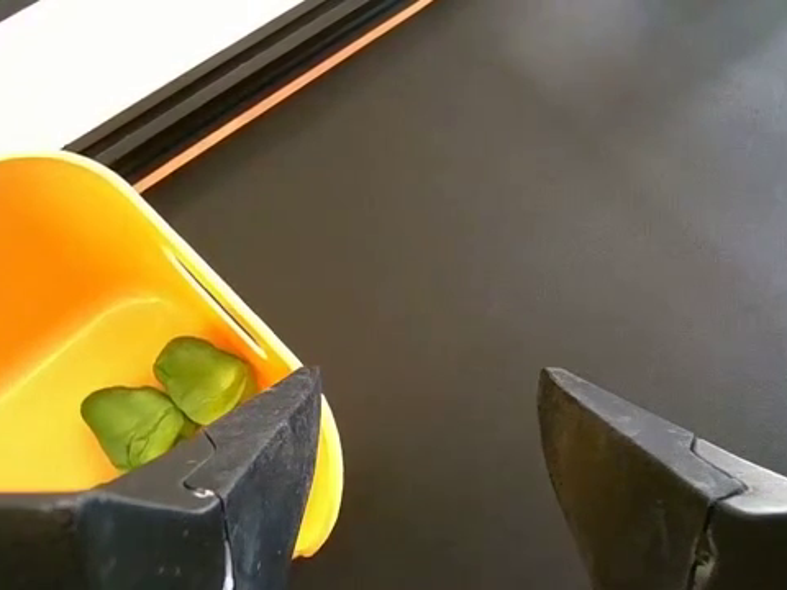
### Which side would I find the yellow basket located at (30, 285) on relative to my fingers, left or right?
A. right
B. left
B

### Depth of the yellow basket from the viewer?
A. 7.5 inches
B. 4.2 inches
A

